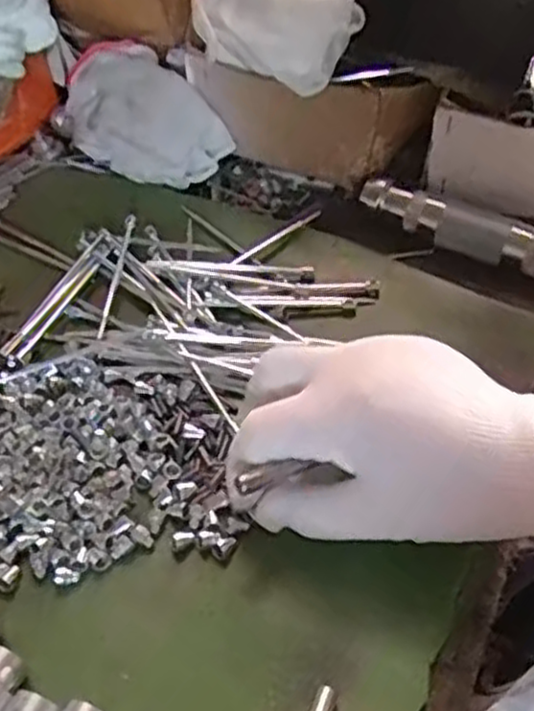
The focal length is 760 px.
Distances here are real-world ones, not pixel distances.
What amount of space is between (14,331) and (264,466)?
17.3cm

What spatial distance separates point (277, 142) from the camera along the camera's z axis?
0.478 meters

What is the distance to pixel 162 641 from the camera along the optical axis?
0.944ft

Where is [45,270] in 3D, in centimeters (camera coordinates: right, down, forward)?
(-12.1, -4.6, 43.0)

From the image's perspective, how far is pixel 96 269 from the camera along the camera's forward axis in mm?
426

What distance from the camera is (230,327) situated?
39.1cm

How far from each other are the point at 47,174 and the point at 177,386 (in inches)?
7.85

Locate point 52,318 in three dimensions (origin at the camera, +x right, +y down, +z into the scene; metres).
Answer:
(-0.111, -0.019, 0.405)

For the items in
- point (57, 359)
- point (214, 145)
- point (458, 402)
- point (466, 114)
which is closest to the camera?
point (458, 402)

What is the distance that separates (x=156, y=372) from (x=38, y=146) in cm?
21.3

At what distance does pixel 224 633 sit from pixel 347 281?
204 mm

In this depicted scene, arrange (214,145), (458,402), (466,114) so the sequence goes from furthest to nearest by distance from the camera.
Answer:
(214,145)
(466,114)
(458,402)

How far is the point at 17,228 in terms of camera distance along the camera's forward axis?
0.459 m

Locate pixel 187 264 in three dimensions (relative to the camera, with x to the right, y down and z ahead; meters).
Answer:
(-0.043, -0.049, 0.419)

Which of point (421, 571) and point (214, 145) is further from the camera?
point (214, 145)

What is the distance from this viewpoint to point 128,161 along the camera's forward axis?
467 millimetres

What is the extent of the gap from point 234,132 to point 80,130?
9.2cm

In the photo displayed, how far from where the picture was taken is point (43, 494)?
33.0cm

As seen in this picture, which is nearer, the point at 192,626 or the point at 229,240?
the point at 192,626

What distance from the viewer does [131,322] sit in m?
0.400

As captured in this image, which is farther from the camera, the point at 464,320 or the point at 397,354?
the point at 464,320

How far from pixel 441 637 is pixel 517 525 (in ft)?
0.182

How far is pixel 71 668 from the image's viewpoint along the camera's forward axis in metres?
0.283
